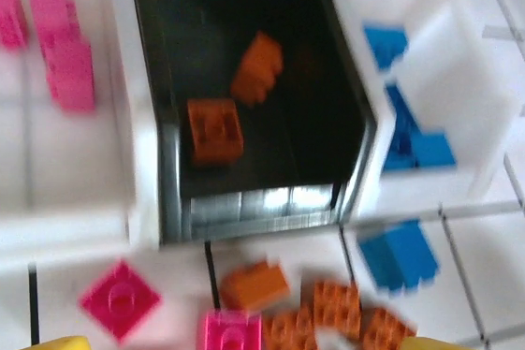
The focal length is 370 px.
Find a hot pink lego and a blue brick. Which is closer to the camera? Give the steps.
Hot pink lego: pixel (228, 344), depth ~ 20.1 cm
Blue brick: pixel (388, 42), depth ~ 29.7 cm
Depths: 20.1 < 29.7
Closer to the camera: hot pink lego
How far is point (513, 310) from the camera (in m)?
0.29
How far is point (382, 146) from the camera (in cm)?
21.1
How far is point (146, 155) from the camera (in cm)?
16.5
